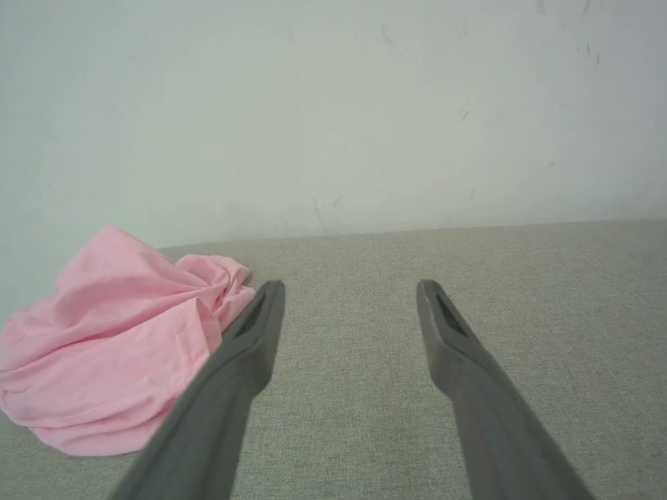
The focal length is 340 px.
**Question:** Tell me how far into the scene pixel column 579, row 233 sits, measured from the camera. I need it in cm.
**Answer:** 36.7

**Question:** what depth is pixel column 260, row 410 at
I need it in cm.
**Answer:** 25.4

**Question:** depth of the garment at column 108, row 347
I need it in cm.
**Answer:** 26.9

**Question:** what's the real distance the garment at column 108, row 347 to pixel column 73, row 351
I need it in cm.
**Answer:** 2.9

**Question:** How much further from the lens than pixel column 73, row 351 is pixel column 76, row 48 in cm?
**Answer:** 18.7

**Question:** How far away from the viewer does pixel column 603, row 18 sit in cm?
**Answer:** 40.3

